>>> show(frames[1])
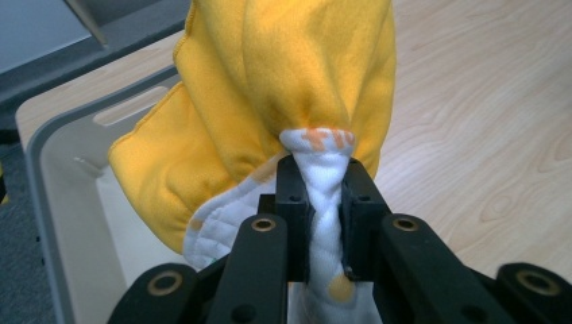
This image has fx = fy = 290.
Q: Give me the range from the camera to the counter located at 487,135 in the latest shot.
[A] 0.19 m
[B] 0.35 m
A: B
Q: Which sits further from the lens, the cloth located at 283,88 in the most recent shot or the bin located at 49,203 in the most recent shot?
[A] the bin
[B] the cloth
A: A
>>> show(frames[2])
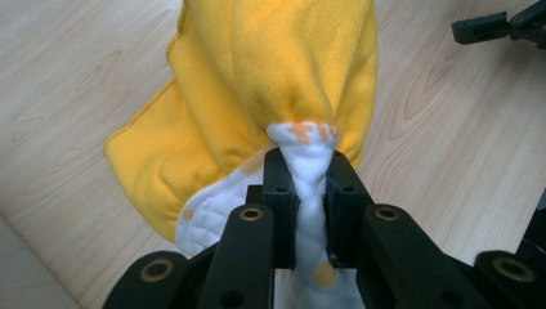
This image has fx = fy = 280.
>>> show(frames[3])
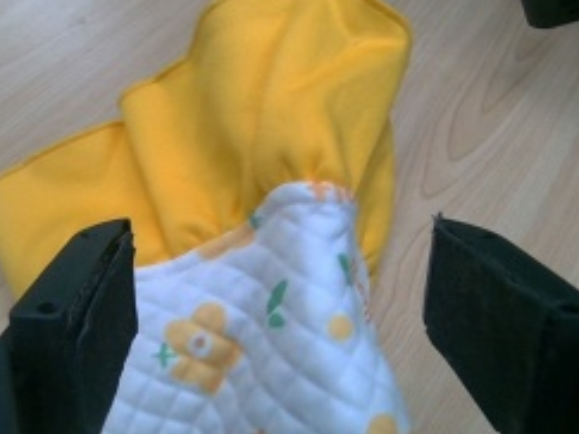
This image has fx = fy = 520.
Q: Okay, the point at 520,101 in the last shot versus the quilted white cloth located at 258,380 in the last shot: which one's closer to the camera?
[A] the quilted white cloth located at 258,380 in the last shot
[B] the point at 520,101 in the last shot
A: A
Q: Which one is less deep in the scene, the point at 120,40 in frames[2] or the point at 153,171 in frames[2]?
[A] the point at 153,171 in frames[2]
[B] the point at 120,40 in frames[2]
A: A
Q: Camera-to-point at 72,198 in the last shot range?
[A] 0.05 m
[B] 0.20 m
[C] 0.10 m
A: B
